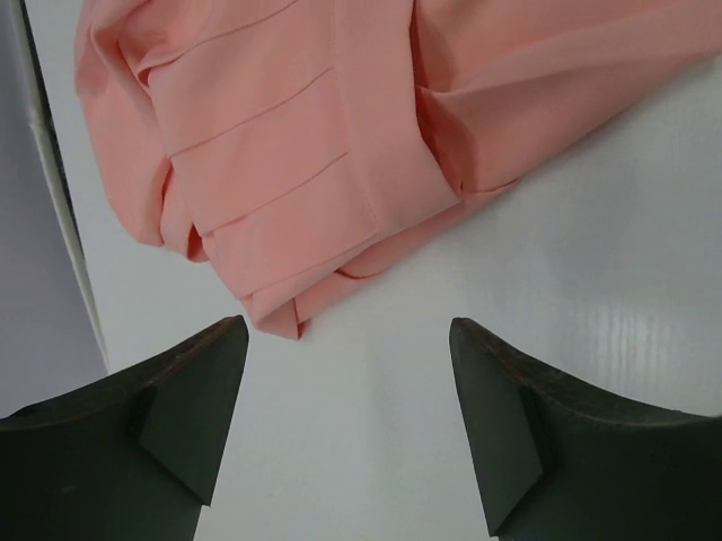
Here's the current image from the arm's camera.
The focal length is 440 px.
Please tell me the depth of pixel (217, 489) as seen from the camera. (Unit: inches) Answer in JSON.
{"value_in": 18.0}
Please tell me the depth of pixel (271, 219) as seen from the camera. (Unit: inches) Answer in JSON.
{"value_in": 9.6}
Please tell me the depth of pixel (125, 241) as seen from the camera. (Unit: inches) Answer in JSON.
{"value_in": 18.0}
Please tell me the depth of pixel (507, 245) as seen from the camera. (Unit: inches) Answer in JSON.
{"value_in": 8.3}
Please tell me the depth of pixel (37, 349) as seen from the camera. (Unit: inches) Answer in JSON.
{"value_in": 20.9}
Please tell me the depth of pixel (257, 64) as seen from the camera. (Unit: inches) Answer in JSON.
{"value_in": 8.7}
